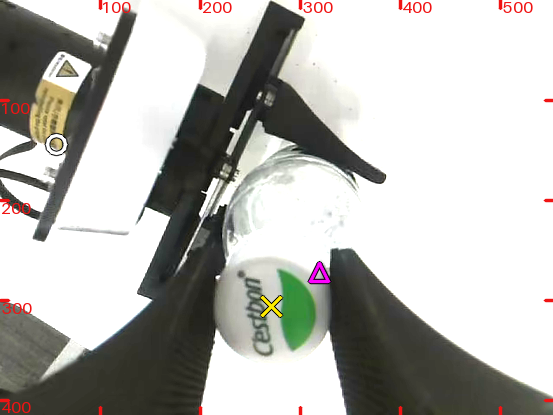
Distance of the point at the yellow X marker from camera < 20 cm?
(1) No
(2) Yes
2
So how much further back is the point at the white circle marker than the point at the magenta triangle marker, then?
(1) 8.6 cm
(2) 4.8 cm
1
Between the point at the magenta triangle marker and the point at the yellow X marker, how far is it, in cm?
1.4 cm
